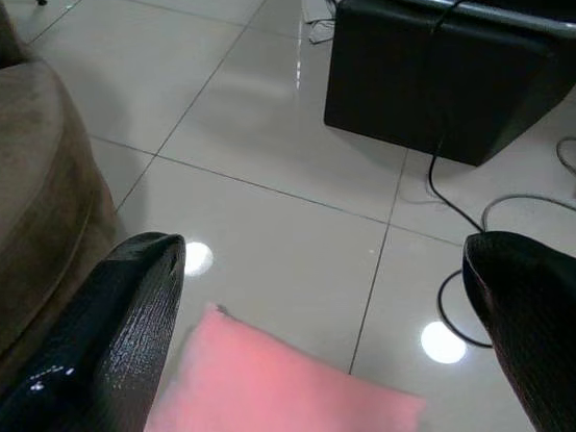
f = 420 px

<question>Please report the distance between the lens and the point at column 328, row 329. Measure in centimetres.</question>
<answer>~74.4 cm</answer>
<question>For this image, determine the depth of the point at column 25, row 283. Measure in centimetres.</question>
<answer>~53.1 cm</answer>
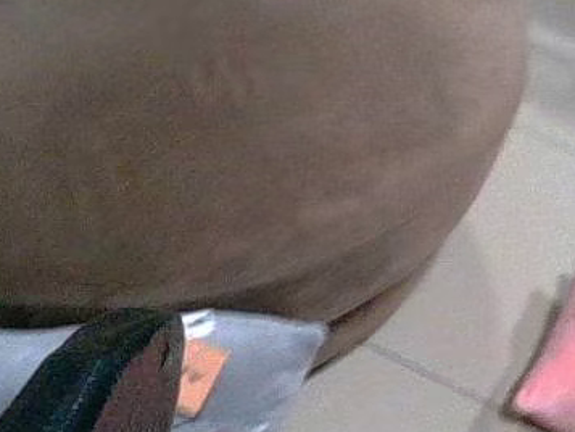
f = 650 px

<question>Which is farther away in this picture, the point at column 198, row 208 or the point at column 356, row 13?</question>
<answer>the point at column 356, row 13</answer>
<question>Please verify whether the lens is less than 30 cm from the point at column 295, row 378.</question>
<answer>no</answer>
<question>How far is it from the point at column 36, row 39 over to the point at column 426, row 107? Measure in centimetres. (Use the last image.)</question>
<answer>~35.3 cm</answer>
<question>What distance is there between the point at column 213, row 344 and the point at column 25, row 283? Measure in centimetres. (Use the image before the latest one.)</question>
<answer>~25.9 cm</answer>
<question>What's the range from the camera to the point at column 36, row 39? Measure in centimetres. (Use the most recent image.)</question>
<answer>~61.8 cm</answer>
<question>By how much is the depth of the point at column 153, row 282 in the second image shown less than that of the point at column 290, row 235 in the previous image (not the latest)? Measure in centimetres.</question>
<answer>33.8 cm</answer>
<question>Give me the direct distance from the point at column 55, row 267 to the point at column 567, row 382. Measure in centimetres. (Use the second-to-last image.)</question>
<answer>~63.2 cm</answer>
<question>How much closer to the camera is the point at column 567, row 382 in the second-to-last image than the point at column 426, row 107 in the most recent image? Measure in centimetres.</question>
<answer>53.7 cm</answer>
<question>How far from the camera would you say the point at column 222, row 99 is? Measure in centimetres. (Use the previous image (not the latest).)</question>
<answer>~104.3 cm</answer>
